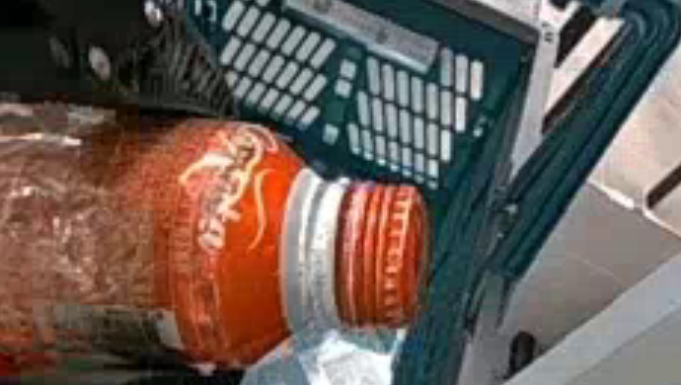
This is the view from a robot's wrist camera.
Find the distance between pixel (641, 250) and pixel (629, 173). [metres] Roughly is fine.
0.16 metres

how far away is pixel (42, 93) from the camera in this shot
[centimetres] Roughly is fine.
14 centimetres

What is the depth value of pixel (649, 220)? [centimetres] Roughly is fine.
118 centimetres

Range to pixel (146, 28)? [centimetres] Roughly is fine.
16 centimetres

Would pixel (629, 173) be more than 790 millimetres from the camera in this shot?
yep

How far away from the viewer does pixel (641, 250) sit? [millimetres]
1232 millimetres

